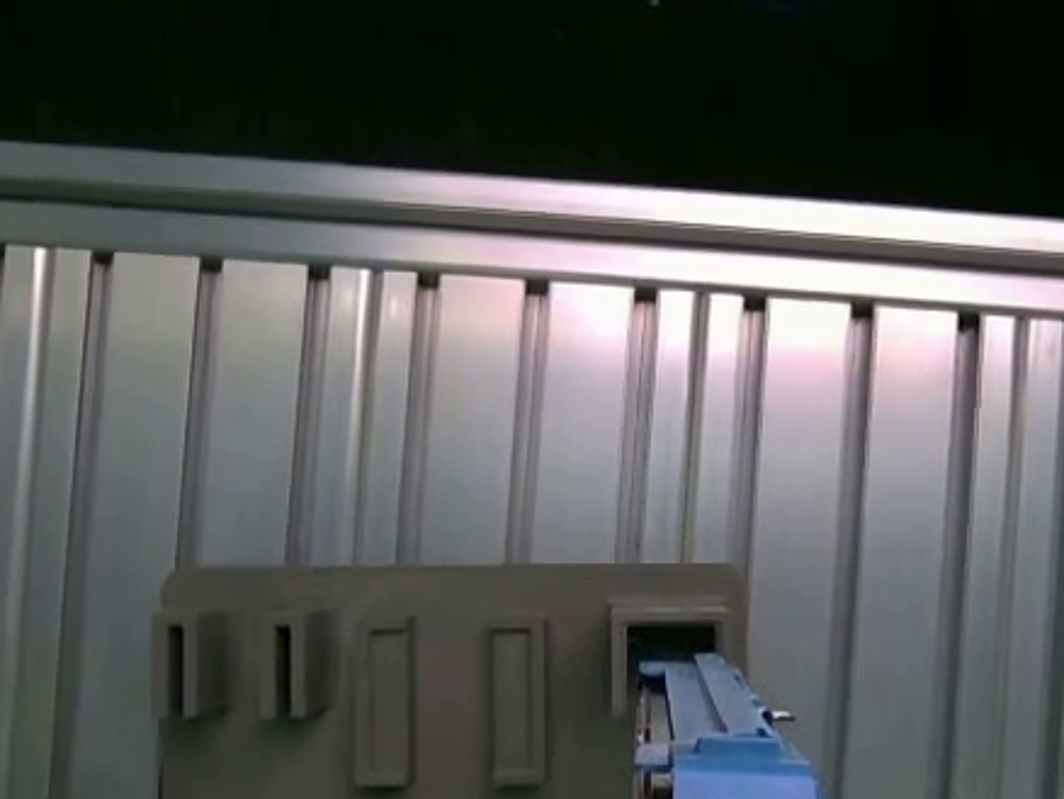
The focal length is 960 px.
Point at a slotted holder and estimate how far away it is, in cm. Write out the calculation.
Position in the image: (392, 768)
Edge pixels: (383, 618), (383, 788)
Size in the image = 788 - 618 = 170 px
True size ≈ 5.8 cm
Distance from the camera = focal length · true size / size in the image = 960 · 5.8 / 170 = 32.8 cm
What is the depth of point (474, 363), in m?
0.348
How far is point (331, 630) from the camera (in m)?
0.334
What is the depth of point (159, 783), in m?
0.343
